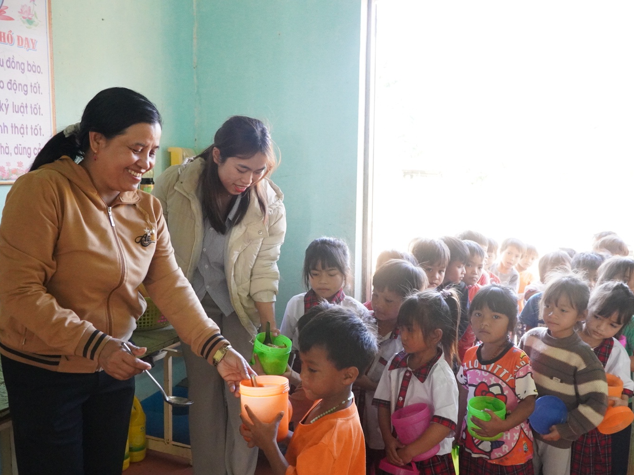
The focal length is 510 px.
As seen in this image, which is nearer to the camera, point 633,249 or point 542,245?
point 633,249

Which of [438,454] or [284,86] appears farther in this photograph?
[284,86]

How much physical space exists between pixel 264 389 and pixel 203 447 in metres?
1.12

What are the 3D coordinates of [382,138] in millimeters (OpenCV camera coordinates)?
(436, -655, 3352)

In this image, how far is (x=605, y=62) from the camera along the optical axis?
2.85 metres

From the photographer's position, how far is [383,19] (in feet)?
10.5

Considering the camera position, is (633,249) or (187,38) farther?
(187,38)

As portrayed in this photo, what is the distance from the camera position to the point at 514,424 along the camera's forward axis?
1.81 metres

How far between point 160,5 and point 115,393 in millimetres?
2456

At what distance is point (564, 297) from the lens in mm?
2068

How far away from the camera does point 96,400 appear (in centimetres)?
147

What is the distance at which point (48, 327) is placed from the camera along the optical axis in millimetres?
1275

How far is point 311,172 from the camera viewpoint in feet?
10.5

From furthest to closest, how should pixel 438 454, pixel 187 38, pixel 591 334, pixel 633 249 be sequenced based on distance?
pixel 187 38, pixel 633 249, pixel 591 334, pixel 438 454

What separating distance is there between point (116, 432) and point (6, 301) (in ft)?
1.69

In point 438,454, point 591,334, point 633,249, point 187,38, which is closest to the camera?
point 438,454

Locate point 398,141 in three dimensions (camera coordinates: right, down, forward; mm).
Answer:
(557, -653, 3417)

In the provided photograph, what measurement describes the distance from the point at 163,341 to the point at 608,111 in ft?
9.17

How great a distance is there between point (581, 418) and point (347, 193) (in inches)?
69.8

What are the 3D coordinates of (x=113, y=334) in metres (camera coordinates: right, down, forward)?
(-0.58, 0.28, 1.48)

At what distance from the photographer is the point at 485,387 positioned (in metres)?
1.95

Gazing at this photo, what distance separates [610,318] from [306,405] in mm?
1341

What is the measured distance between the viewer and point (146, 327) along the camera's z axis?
8.05ft
